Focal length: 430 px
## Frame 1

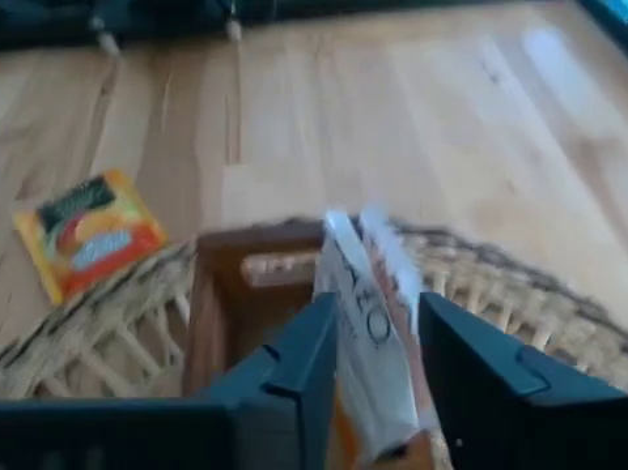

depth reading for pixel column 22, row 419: 3.6 cm
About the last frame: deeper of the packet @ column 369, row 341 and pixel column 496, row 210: pixel column 496, row 210
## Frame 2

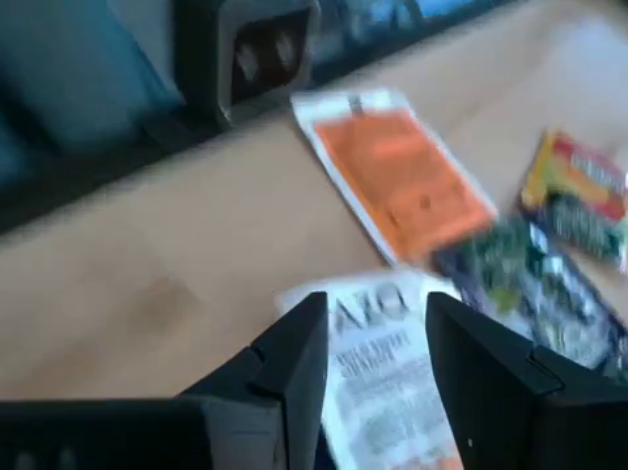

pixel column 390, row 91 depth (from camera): 21.6 cm
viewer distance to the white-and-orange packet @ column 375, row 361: 12.6 cm
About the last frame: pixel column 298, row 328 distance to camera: 8.1 cm
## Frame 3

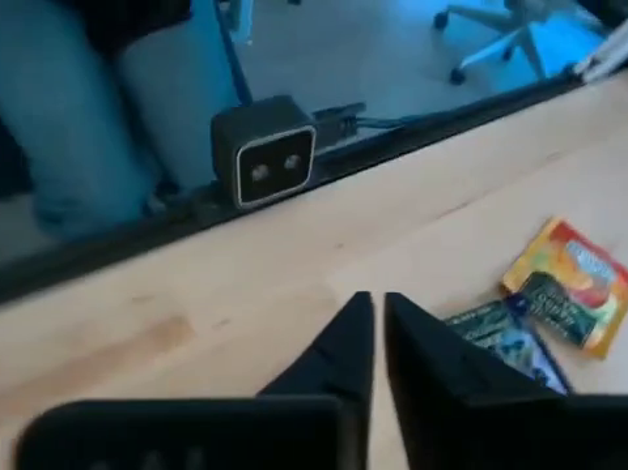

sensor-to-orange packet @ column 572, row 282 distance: 23.9 cm
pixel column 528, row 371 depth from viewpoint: 20.6 cm
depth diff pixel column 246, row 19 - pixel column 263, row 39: -74.0 cm
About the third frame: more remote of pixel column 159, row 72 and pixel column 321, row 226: pixel column 159, row 72
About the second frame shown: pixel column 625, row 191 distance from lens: 22.3 cm
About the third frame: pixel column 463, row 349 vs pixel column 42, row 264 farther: pixel column 42, row 264
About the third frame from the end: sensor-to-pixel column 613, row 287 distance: 20.5 cm
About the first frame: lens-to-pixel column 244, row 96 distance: 32.6 cm
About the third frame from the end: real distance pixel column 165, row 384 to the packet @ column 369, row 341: 11.6 cm
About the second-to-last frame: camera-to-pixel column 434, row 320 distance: 9.7 cm
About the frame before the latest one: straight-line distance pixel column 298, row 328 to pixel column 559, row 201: 17.6 cm
